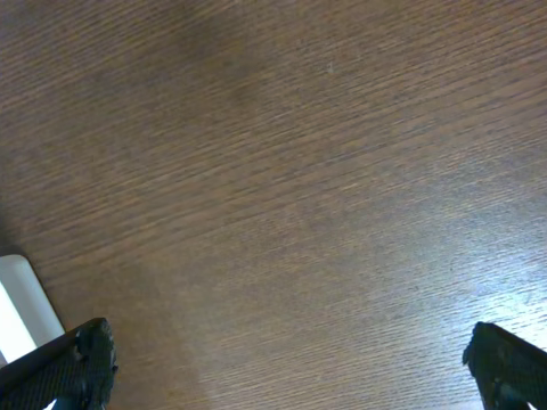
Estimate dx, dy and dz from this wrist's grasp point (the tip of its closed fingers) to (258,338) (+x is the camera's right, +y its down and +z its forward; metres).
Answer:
(-0.013, 0.048, 0.133)

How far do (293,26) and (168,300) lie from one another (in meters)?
0.173

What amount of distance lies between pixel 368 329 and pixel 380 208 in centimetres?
7.4

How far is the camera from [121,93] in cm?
20.7

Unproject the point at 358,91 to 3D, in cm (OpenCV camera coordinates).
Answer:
(4.4, -5.9, 19.0)

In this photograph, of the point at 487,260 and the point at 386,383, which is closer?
the point at 487,260

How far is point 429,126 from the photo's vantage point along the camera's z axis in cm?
18.9

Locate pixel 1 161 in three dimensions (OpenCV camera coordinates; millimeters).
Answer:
(-161, -26, 225)

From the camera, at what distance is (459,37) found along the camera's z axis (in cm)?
17.8

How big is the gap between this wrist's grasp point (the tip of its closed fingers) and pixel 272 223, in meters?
0.119

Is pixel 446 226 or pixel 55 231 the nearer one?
pixel 446 226

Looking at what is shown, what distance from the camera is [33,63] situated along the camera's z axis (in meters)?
0.210

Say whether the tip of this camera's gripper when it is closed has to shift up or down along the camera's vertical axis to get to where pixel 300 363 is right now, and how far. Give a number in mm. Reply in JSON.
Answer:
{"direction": "down", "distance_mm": 64}

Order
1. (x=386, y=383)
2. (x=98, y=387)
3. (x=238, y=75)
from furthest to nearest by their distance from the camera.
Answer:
(x=386, y=383) → (x=238, y=75) → (x=98, y=387)

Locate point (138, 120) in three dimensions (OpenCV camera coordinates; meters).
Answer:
(-0.075, -0.047, 0.209)

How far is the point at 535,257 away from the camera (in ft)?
0.641

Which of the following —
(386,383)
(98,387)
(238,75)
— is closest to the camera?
(98,387)

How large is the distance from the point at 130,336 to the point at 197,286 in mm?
59

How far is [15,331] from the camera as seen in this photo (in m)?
0.184

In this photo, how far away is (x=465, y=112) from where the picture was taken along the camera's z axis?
0.607ft

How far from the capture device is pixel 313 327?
0.727ft

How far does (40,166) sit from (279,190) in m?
0.143

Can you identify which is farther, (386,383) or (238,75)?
(386,383)

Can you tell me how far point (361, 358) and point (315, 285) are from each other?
0.055 meters

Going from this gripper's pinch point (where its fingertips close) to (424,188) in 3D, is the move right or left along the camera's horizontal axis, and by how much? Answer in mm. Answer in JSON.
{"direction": "right", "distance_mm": 77}

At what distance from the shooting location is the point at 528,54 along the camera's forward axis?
0.176 m

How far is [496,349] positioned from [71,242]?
0.754 ft
